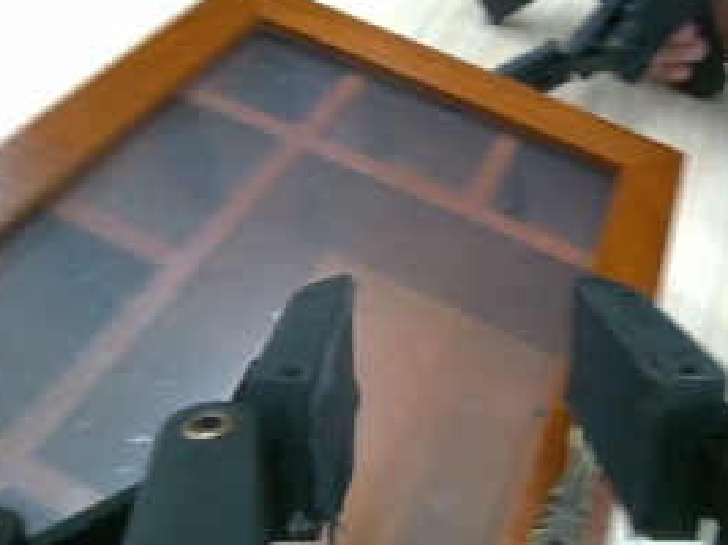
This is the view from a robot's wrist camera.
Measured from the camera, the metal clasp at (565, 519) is 134 millimetres away.
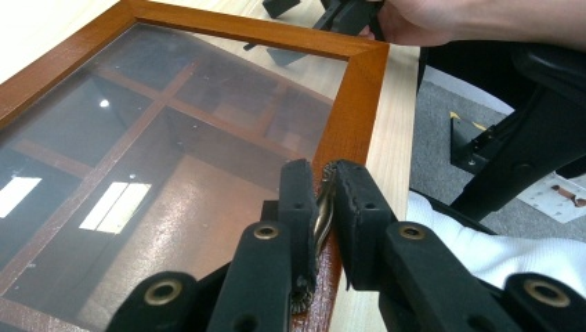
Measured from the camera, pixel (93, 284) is 108 millimetres away.
